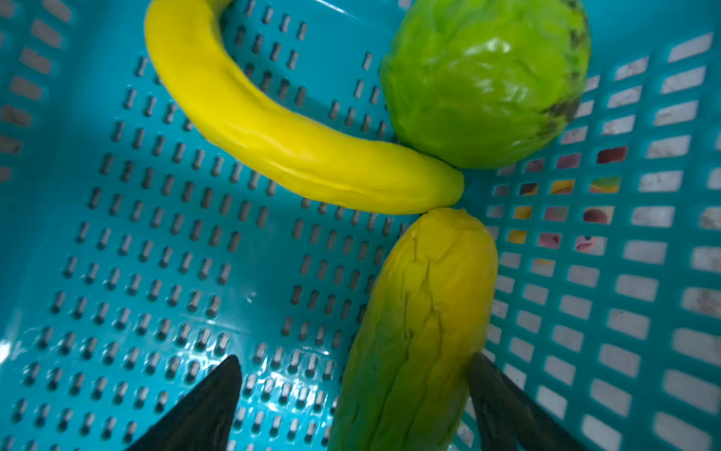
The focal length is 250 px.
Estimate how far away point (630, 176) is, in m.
0.083
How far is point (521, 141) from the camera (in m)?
0.085
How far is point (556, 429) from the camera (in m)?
0.061
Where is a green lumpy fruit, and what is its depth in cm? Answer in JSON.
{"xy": [483, 78], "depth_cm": 7.5}
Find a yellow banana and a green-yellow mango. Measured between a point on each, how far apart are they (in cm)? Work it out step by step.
Yellow banana: pixel (273, 129), depth ~ 8.7 cm
Green-yellow mango: pixel (421, 332), depth ~ 8.9 cm
Difference across the image ~ 8.4 cm
Depth difference = 8.9 - 8.7 = 0.2 cm
Total distance = sqrt(difference across the image**2 + depth difference**2) = sqrt(8.4**2 + 0.2**2) = 8.4 cm
